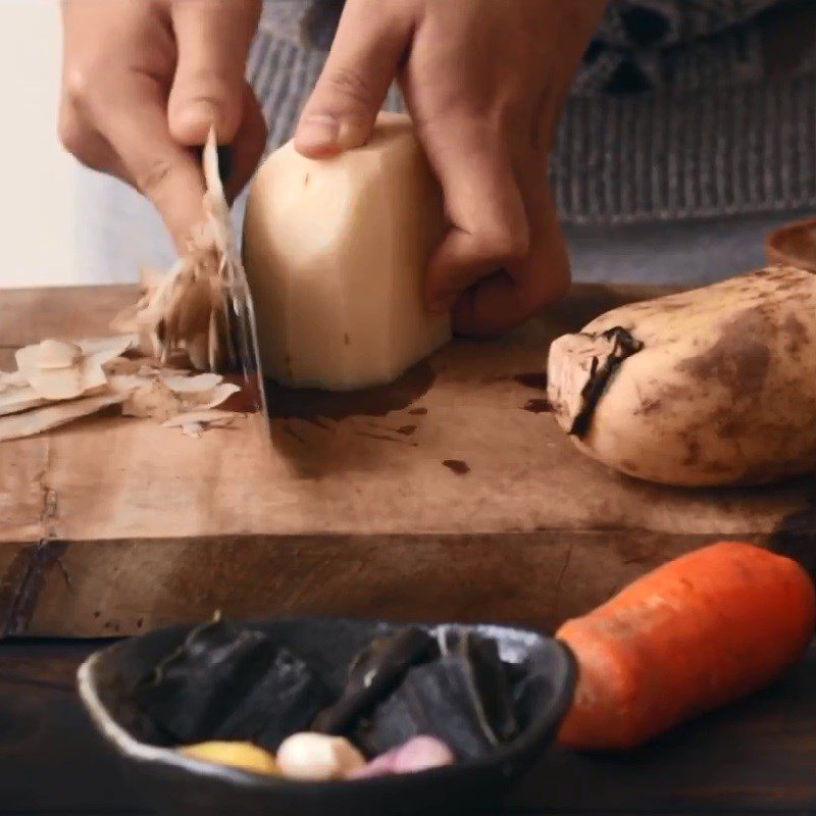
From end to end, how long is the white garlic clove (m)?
0.025 m.

